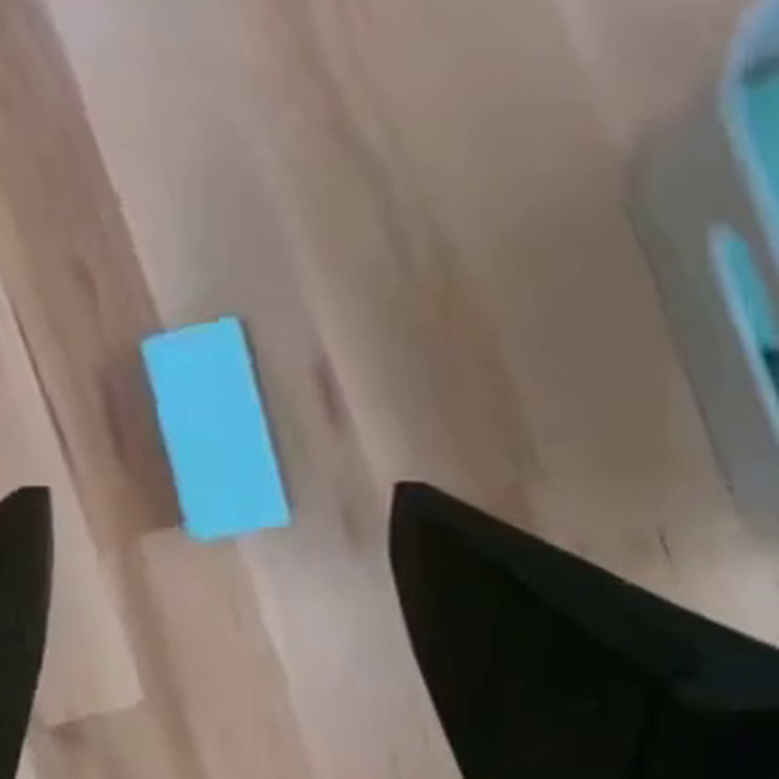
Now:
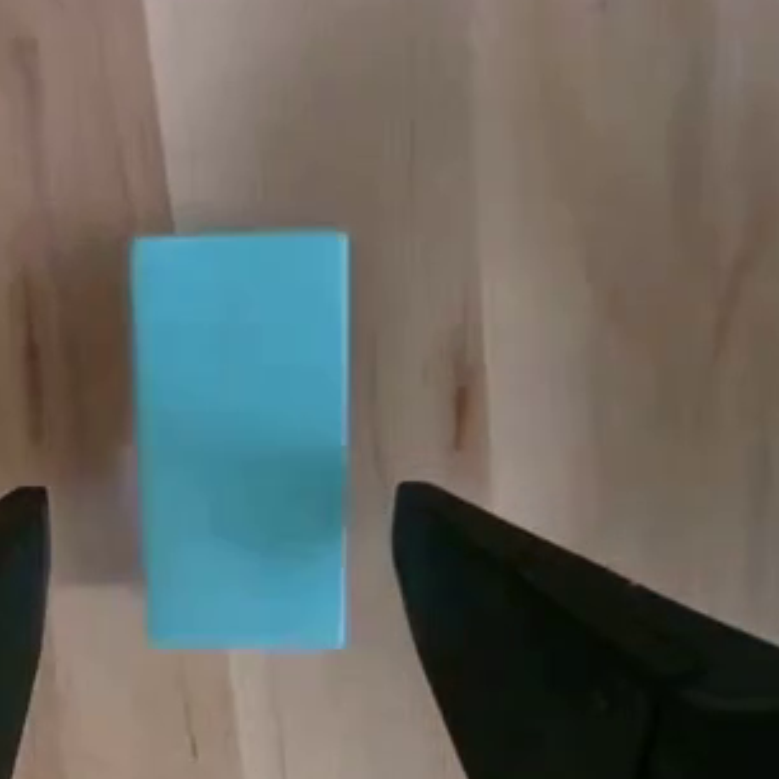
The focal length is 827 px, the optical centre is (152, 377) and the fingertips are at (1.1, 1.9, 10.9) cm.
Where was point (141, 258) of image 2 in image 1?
[147, 352]
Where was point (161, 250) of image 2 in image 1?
[155, 345]
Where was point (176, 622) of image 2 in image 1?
[201, 524]
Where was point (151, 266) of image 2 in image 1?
[152, 355]
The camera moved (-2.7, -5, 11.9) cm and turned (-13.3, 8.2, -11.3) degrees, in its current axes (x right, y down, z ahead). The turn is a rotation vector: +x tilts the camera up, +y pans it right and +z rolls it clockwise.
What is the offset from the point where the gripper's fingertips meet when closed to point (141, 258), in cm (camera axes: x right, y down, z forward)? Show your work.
In image 1: (147, 352)
Lens distortion: small
Corrected for the turn = (147, 352) rotated by (13.3, -8.2, 11.3) degrees = (51, 142)
Shift in y = 142 − 258 = -116 px
Pixels from centre = 142 − 377 = -235 px
Depth = (focal length × move down − pixels from centre × move ahead) / shift = (827 × (-5) − (-235) × 11.9) / (-116) = (-4135 − (-2796.5)) / (-116) = -1338.5 / (-116) = 11.5 cm
Right of the camera = (x − centre x) × depth / focal length = (141 − 152) × 11.5 / 827 = -0.2 cm
Down from the camera = (y − centre y) × depth / focal length = (258 − 377) × 11.5 / 827 = -1.7 cm
From the fingertips = (right, down, depth) − fingertips = (-0.2, -1.7, 11.5) − (1.1, 1.9, 10.9) = (-1.3, -3.6, 0.6) cm
If I closed now, would that point be between the fingertips? no
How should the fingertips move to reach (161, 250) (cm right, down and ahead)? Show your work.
In image 1: (155, 345)
Lens distortion: small
Corrected for the turn = (155, 345) rotated by (13.3, -8.2, 11.3) degrees = (60, 136)
Shift in y = 136 − 250 = -114 px
Pixels from centre = 136 − 377 = -241 px
Depth = (focal length × move down − pixels from centre × move ahead) / shift = (827 × (-5) − (-241) × 11.9) / (-114) = (-4135 − (-2867.9)) / (-114) = -1267.1 / (-114) = 11.1 cm
Right of the camera = (x − centre x) × depth / focal length = (161 − 152) × 11.1 / 827 = 0.1 cm
Down from the camera = (y − centre y) × depth / focal length = (250 − 377) × 11.1 / 827 = -1.7 cm
From the fingertips = (right, down, depth) − fingertips = (0.1, -1.7, 11.1) − (1.1, 1.9, 10.9) = (-1.0, -3.6, 0.2) cm
If I closed now, would that point be between the fingertips? no
